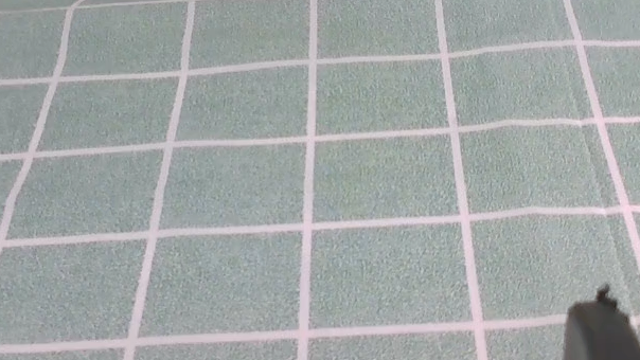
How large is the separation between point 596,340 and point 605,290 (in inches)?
7.02

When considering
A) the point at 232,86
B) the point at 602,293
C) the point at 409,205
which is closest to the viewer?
the point at 602,293

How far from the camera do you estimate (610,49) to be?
348mm

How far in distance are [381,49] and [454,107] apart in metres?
0.043

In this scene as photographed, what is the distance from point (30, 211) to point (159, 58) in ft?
0.276

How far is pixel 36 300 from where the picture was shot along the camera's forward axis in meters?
0.291

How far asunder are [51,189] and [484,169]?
0.472 feet

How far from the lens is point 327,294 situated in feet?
0.922

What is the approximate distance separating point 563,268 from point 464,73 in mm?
94

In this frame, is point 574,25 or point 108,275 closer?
point 108,275

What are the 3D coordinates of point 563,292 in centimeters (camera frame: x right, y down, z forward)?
(6.9, 3.2, 27.3)

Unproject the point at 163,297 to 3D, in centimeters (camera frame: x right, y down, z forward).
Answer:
(-4.6, 3.5, 28.7)

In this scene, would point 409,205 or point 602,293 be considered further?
point 409,205

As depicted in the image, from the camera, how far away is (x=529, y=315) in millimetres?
269

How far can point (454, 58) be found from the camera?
0.352m

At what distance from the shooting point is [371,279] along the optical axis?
28.3 cm

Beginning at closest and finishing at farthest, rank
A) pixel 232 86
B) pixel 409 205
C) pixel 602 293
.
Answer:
pixel 602 293 < pixel 409 205 < pixel 232 86

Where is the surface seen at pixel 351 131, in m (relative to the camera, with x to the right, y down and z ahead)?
(0.011, -0.017, 0.330)

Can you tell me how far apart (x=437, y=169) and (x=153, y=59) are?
0.411ft

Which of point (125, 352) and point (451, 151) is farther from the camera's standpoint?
point (451, 151)

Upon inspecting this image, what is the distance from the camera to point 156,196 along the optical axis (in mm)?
316

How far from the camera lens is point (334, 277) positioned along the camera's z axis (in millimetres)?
285

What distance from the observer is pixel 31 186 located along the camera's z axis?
1.064ft
